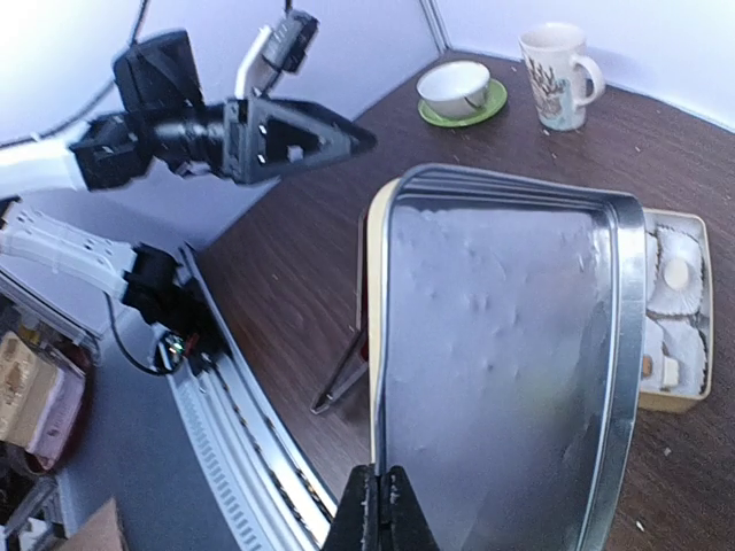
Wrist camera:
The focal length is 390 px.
1. What distance is there between the point at (383, 386) and the green saucer at (495, 101)?
596 mm
2. Roughly how much farther back than the point at (592, 248) is the point at (90, 475)?
356 mm
3. Give the depth of the green saucer at (495, 101) relative to the camera.
564 mm
